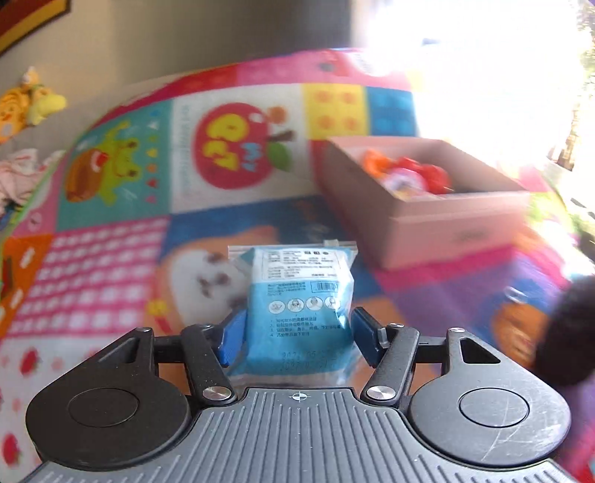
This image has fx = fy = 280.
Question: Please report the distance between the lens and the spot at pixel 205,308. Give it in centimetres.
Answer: 20.8 centimetres

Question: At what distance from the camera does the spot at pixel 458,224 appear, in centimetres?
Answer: 22.3 centimetres

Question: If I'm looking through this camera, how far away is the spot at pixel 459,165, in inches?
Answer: 13.7 inches

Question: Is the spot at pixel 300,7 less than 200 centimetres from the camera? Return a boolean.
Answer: true

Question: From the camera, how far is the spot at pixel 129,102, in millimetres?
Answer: 370 millimetres

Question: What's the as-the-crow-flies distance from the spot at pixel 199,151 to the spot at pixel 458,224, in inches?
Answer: 13.0 inches

